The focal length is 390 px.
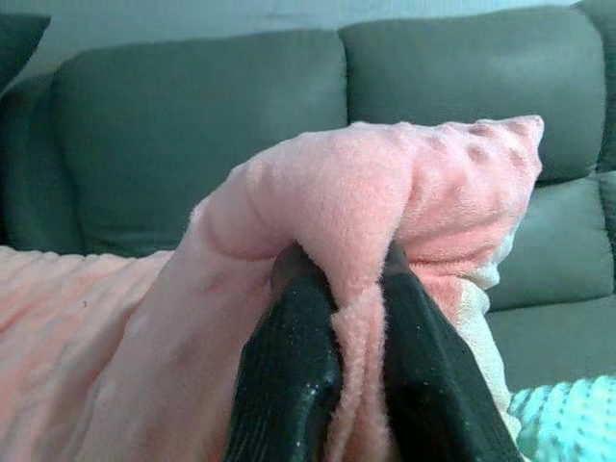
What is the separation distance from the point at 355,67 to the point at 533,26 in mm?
390

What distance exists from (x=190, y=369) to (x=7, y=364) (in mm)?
135

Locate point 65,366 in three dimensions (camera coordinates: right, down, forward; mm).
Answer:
(-108, 62, 171)

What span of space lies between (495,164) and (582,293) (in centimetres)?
92.9

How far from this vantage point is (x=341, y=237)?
0.236 ft

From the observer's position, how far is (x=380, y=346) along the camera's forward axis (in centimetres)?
6.0

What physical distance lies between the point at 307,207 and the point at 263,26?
0.857 metres

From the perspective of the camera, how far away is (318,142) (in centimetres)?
9.6

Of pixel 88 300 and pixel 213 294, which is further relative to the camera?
pixel 88 300

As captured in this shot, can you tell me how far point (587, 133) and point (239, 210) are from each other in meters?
0.976

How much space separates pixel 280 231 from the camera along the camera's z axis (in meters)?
0.095

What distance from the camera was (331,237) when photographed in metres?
0.073

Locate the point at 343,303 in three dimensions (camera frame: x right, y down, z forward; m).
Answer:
(0.006, 0.013, 0.066)

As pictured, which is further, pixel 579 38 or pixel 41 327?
pixel 579 38

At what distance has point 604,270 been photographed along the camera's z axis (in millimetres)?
869

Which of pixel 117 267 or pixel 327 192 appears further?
pixel 117 267

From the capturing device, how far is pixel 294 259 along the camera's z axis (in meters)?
0.081

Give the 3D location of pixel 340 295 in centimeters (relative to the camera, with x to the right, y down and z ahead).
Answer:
(0.5, 1.2, 6.7)

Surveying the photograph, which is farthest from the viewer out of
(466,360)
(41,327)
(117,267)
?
(117,267)

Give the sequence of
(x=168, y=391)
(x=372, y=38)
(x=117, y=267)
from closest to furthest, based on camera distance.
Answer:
(x=168, y=391) < (x=117, y=267) < (x=372, y=38)

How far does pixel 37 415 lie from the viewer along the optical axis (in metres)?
0.152

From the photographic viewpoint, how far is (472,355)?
6.2 cm

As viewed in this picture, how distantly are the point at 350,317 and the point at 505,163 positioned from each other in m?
0.091
